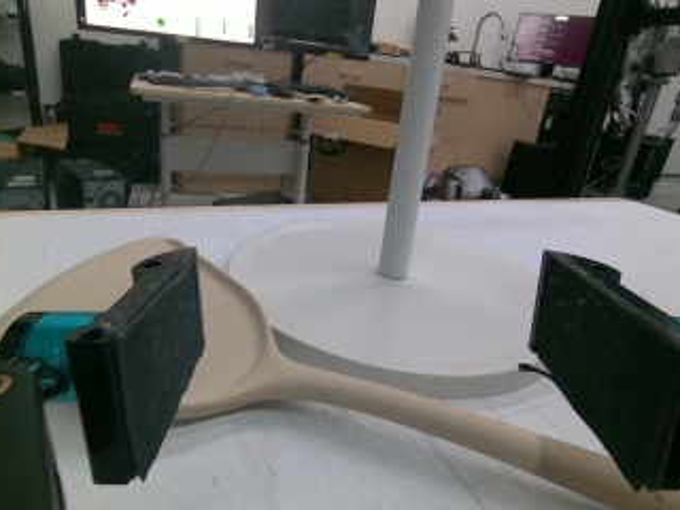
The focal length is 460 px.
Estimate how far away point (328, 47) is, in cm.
162.8
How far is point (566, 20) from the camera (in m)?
3.198
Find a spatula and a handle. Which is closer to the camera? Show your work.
Spatula: at (245, 375), depth ≈ 19.9 cm
Handle: at (581, 470), depth ≈ 15.4 cm
Depths: 15.4 < 19.9
Closer: handle
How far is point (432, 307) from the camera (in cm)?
26.5
